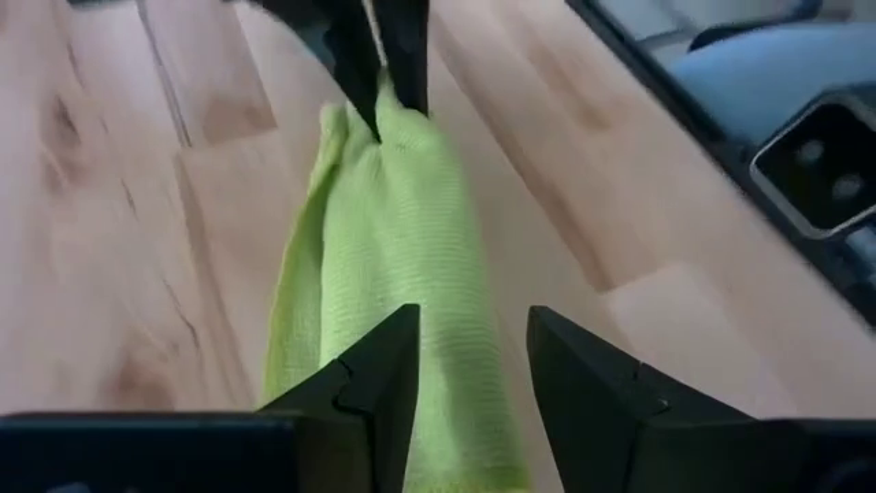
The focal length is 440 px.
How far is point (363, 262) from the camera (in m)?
0.150
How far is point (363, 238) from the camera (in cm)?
15.5
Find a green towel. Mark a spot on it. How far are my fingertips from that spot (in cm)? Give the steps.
Where the fingertips would meet: at (482, 328), depth ≈ 11.0 cm
Green towel: at (385, 245), depth ≈ 15.2 cm
Ahead = object depth - fingertip depth = 15.2 - 11.0 = 4.2 cm
Right of the fingertips ≈ -2.9 cm
Down from the fingertips ≈ -2.1 cm
Total distance = √(ahead² + right² + down²) = √(4.2² + (-2.9)² + (-2.1)²) = 5.5 cm
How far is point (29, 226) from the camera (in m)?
0.153
